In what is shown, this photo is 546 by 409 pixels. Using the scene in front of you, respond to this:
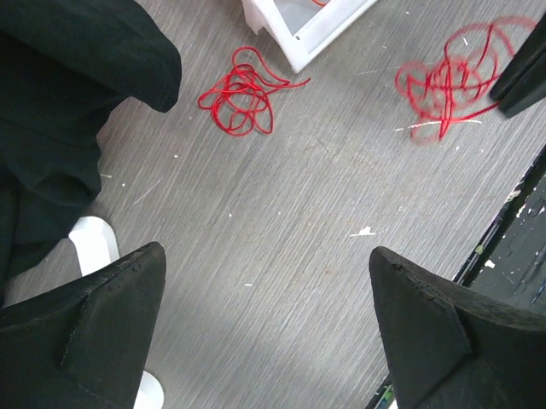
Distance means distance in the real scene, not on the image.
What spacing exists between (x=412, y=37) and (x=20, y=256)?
0.40 metres

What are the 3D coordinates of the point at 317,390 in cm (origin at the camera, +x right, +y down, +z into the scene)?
(4.5, 18.9, 37.0)

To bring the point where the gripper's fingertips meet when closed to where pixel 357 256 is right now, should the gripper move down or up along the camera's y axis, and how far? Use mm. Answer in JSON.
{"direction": "down", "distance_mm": 31}

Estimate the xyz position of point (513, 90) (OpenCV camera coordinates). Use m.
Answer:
(0.100, -0.047, 0.152)

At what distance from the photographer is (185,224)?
0.35 metres

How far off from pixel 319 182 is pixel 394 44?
13.9 cm

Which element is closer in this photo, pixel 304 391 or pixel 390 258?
pixel 390 258

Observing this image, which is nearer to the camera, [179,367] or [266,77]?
[266,77]

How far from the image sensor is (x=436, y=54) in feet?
1.07

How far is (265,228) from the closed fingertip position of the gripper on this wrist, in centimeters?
19.8

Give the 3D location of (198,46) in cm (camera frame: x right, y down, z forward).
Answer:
(-6.6, -14.0, 32.5)

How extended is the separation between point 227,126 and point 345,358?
0.25 metres

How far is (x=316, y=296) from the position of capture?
357 mm

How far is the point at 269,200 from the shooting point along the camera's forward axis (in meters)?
0.34

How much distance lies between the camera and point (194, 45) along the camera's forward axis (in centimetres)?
32.4

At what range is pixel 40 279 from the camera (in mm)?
351

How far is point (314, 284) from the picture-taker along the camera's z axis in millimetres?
355

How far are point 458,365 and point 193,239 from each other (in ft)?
0.96

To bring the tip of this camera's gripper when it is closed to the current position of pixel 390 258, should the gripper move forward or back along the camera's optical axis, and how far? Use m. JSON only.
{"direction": "back", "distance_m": 0.023}

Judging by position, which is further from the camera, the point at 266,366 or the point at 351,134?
the point at 266,366

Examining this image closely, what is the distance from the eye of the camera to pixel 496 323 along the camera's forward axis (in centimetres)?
6.8

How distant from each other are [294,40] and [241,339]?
0.901 ft

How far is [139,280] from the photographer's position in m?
0.12

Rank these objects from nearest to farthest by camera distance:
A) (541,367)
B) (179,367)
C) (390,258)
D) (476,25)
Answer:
(541,367), (390,258), (476,25), (179,367)

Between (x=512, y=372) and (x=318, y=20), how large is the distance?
0.28 meters

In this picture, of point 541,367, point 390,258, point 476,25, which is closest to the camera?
point 541,367

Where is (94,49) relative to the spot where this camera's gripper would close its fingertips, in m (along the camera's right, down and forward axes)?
(-0.075, -0.086, 0.009)
